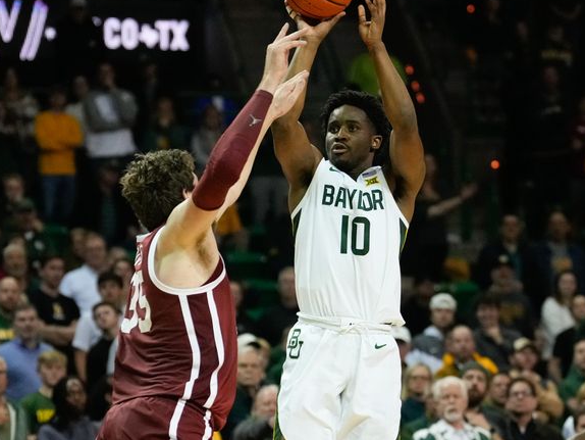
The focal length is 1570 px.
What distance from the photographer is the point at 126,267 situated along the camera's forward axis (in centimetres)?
1415

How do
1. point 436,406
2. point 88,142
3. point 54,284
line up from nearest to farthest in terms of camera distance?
point 436,406
point 54,284
point 88,142

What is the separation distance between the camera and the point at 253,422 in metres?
11.2

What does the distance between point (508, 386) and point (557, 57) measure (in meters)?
7.44

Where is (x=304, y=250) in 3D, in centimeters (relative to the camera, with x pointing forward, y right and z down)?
(773, 6, 15)

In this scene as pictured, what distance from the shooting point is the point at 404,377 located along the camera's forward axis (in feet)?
41.9

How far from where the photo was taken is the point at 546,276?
1617 centimetres

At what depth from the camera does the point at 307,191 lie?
7.86 metres

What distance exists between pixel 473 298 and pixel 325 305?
826 centimetres

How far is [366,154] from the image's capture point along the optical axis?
7.95 meters

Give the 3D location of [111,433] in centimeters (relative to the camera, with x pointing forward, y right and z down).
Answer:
(662, -76, 89)

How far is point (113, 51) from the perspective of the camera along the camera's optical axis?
18923mm

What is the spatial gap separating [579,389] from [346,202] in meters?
5.99

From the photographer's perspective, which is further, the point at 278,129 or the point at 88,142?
the point at 88,142

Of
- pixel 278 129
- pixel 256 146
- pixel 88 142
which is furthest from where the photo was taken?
pixel 88 142

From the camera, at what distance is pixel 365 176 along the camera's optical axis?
7867 mm

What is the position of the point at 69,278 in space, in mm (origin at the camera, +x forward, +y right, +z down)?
(14411, -2033, 531)

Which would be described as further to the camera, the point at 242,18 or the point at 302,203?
the point at 242,18

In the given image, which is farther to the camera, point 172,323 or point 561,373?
point 561,373

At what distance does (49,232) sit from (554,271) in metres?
5.20

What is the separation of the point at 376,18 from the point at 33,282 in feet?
24.2

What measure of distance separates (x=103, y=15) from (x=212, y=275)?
12742 millimetres

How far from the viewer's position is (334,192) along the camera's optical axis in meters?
7.76
